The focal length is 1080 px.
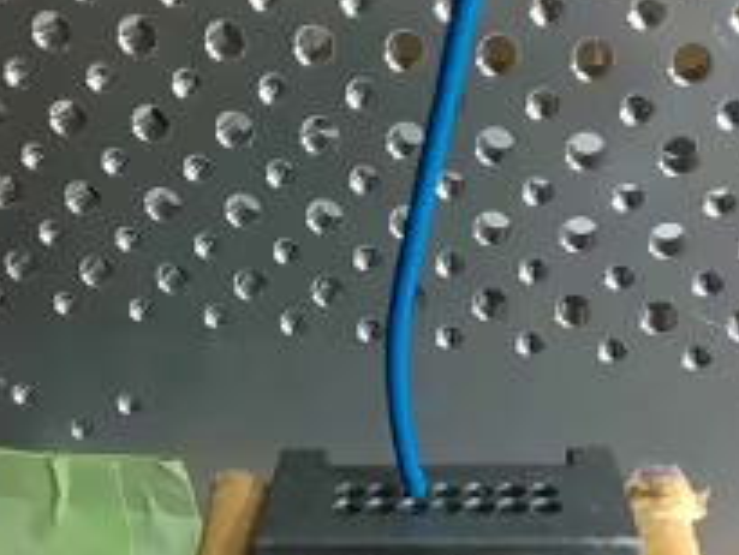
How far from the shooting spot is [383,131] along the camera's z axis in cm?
24.5

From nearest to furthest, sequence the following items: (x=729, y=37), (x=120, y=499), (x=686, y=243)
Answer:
(x=729, y=37), (x=686, y=243), (x=120, y=499)

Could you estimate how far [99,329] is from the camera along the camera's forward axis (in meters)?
0.287

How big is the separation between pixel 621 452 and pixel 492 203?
0.075 meters

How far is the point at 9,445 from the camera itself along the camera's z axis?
1.023 ft

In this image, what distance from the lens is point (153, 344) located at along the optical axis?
28.5 centimetres

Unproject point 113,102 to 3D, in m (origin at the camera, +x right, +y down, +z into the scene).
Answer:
(-0.058, -0.040, 0.256)

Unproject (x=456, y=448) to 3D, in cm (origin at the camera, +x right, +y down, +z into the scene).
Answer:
(2.3, 4.5, 28.1)

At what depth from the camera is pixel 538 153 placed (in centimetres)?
23.9

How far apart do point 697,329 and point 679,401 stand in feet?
0.069

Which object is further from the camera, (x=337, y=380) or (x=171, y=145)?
(x=337, y=380)

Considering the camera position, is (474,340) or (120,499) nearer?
(474,340)

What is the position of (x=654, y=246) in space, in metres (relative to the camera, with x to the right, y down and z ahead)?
(0.065, -0.007, 0.246)

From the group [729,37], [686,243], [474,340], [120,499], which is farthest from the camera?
[120,499]

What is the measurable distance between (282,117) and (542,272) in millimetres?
70

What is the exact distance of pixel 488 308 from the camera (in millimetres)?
263

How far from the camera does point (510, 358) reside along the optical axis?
0.265 meters

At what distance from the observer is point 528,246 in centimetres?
25.0

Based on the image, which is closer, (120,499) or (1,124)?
(1,124)

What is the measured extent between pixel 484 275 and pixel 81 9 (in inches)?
4.22

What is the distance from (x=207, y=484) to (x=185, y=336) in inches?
1.90

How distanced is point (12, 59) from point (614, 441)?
0.556ft

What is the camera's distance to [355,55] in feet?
0.784
